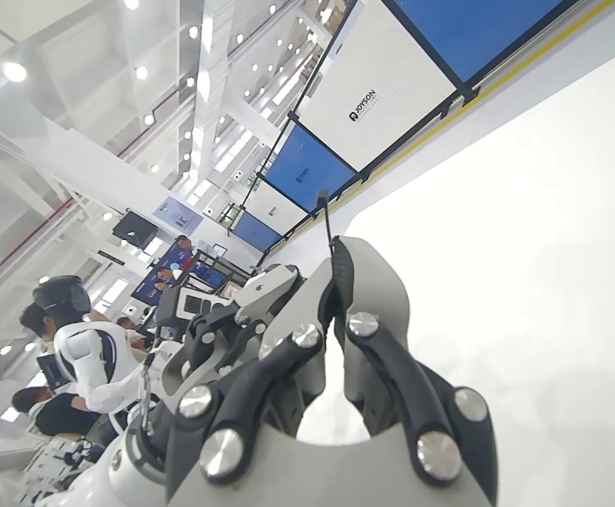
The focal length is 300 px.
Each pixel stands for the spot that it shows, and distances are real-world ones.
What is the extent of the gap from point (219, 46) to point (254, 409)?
8.133 m

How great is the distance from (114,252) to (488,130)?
6.945 metres

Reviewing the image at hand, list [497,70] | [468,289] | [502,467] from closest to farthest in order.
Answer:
[502,467] < [468,289] < [497,70]

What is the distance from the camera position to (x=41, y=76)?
512.5cm

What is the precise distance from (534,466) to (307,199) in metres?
4.050

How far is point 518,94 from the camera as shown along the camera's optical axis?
146.2 centimetres

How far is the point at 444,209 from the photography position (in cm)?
38.1

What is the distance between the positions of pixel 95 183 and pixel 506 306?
6.528m

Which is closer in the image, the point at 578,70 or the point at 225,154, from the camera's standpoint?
the point at 578,70

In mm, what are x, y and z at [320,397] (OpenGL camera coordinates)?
(23, -196, -374)

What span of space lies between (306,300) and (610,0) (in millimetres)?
2224

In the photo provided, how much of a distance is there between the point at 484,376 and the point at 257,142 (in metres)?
7.679

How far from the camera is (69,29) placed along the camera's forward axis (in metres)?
4.964

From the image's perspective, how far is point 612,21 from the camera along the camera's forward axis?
1.133 meters

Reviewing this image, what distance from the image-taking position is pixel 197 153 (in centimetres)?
729.4

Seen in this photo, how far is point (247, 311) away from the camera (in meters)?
0.202

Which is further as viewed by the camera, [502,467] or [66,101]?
[66,101]

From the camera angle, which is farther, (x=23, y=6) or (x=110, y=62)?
(x=110, y=62)

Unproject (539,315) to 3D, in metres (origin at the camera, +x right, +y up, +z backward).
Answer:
(0.178, -0.047, -0.192)

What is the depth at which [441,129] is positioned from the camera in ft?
6.864

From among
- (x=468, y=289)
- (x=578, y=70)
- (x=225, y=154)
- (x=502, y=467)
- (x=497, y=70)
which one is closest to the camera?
(x=502, y=467)

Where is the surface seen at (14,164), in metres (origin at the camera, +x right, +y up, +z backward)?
(-4.666, 1.424, -5.125)

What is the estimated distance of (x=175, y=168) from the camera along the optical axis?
7.493 meters
